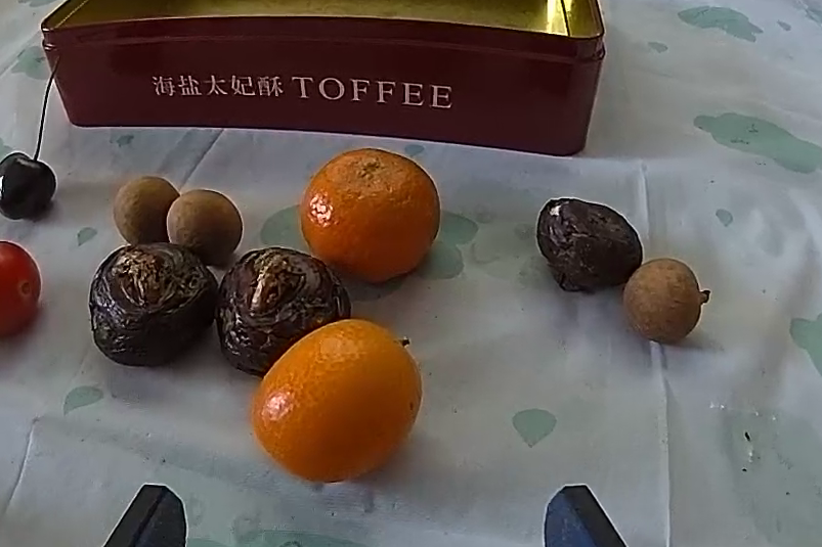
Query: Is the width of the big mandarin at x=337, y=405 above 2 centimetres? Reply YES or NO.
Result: YES
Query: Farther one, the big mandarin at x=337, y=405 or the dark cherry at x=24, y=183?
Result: the dark cherry
